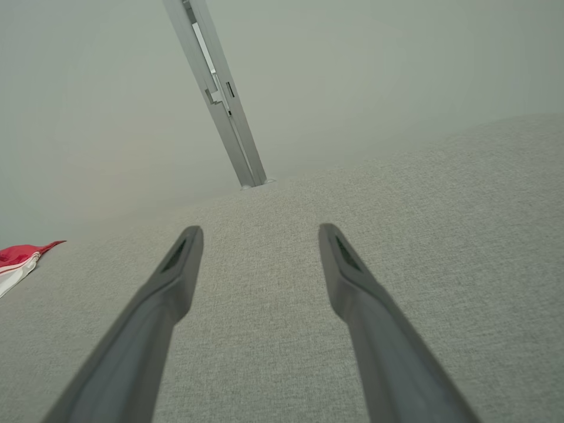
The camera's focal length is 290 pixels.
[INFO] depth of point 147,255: 375 mm
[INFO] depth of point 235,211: 410 mm
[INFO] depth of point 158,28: 587 mm
